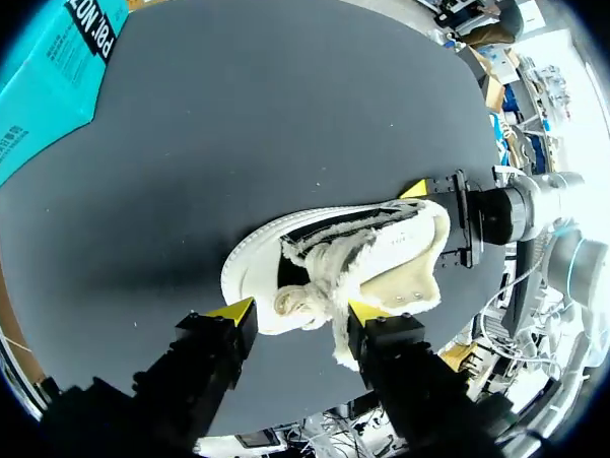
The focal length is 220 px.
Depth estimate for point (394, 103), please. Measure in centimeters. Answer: About 25.0 centimeters
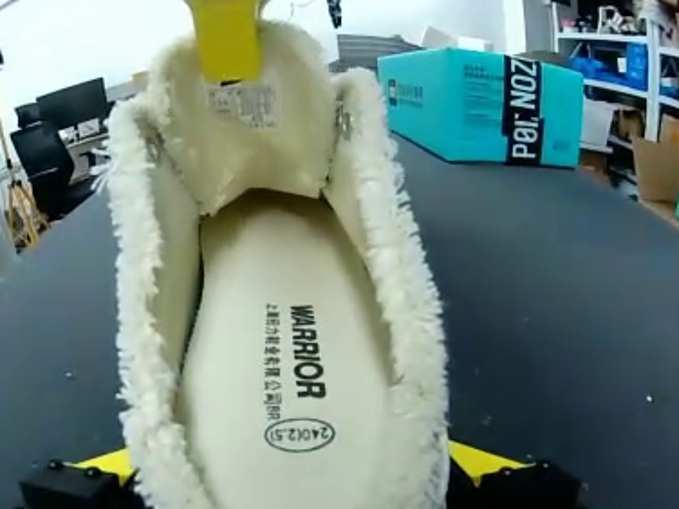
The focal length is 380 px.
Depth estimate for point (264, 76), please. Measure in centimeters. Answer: About 11.2 centimeters
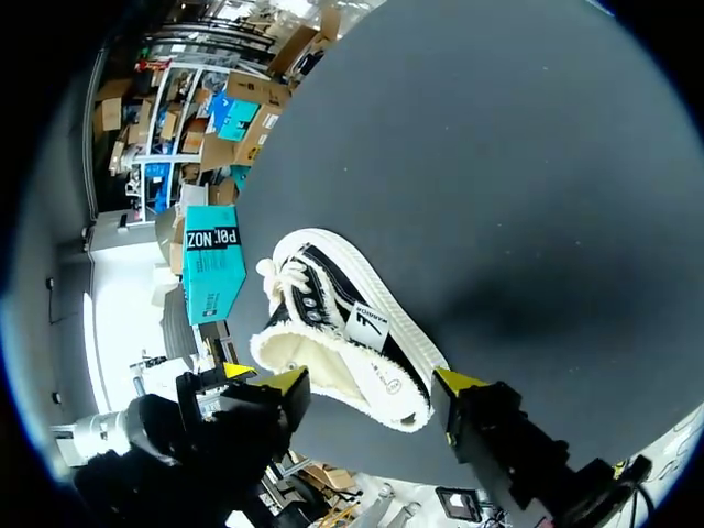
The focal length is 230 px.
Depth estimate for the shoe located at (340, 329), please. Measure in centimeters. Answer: About 17.4 centimeters
